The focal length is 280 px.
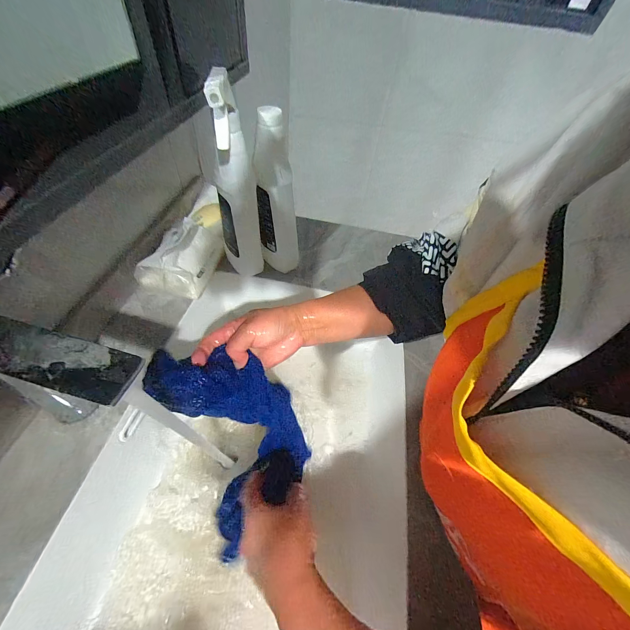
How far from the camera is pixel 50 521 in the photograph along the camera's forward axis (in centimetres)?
26.8

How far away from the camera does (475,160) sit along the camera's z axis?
51.91 inches

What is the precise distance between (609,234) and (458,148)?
57.68 inches

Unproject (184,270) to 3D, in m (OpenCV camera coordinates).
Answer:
(-0.202, -0.069, 0.436)

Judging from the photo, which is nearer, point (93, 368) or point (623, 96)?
point (623, 96)

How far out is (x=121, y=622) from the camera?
29.9cm

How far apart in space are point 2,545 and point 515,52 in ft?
5.955

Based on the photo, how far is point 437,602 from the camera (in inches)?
9.18

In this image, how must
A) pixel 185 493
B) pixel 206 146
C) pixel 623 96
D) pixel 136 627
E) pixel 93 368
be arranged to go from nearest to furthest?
pixel 623 96 < pixel 93 368 < pixel 136 627 < pixel 185 493 < pixel 206 146

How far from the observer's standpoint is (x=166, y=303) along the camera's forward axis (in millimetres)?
438

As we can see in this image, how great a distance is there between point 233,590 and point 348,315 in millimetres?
344

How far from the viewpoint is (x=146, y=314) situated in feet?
1.378

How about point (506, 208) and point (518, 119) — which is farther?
point (518, 119)

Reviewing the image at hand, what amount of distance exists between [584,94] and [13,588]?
1853mm

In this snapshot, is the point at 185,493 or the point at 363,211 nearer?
the point at 185,493

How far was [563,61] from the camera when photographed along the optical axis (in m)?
1.022

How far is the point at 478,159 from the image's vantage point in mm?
1315

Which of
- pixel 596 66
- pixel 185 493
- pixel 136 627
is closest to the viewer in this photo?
pixel 136 627

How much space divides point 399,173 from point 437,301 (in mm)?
1309

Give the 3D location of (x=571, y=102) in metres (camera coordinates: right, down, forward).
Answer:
(0.992, -0.819, 1.089)

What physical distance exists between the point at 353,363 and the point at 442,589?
31.4 cm

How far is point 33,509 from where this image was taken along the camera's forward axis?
0.270 meters

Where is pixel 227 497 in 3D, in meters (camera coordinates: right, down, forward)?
(-0.115, 0.239, 0.370)
